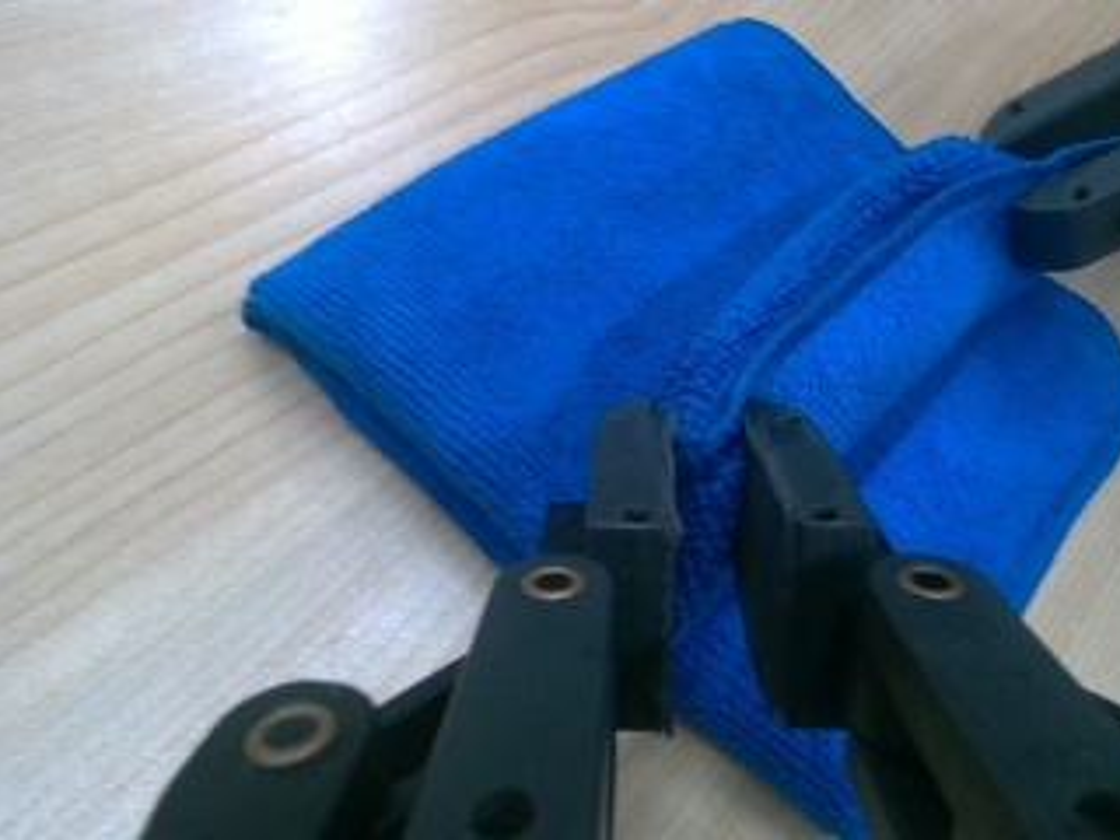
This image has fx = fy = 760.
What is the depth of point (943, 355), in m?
0.16
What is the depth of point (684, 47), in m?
0.19
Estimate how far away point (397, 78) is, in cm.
20.0
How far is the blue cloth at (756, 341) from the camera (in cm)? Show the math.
Physical size: about 14.4 cm
Edge pixels: (504, 131), (1037, 574)
Apparent size = sqrt((1037 - 504)^2 + (574 - 131)^2) = 693 px
Depth = focal length * physical size / apparent size = 760 * 14.4 / 693 = 15.8 cm
